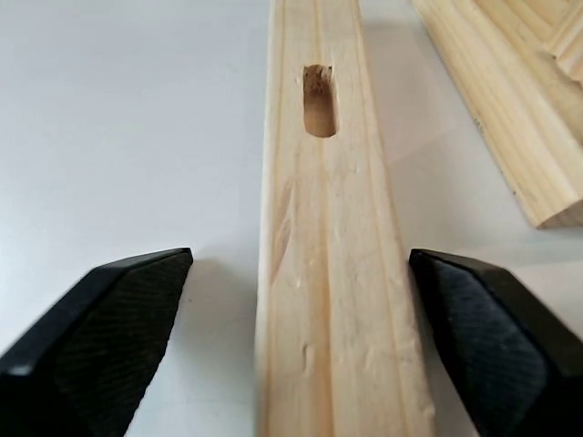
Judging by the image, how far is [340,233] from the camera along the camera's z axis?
0.072m

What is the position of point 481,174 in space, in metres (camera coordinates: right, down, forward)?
(0.078, -0.027, 0.117)

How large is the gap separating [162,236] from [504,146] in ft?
0.470

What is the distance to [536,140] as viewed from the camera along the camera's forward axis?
101mm

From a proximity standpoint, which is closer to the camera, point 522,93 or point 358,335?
point 358,335

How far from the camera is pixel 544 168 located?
0.099 meters

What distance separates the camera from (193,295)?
0.306 ft

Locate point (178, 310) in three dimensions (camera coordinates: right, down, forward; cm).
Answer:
(-3.9, 2.4, 9.1)

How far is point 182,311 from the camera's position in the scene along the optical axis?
91 millimetres

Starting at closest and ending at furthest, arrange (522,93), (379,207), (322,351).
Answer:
1. (322,351)
2. (379,207)
3. (522,93)

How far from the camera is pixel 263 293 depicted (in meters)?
0.066

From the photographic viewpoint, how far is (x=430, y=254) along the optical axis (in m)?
0.084

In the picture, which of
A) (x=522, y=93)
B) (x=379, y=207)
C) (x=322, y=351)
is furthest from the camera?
(x=522, y=93)

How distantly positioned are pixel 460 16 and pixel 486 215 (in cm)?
10.9

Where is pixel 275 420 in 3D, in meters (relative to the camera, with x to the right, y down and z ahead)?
(-0.004, 0.037, 0.056)

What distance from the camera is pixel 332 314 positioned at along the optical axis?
0.211 ft

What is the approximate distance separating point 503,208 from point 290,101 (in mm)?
92

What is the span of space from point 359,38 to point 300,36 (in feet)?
0.073

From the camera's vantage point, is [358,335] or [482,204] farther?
[482,204]

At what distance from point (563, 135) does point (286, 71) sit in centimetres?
9.7

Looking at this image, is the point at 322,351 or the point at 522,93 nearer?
the point at 322,351

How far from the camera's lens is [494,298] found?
0.059 m

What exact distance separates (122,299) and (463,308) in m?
0.081
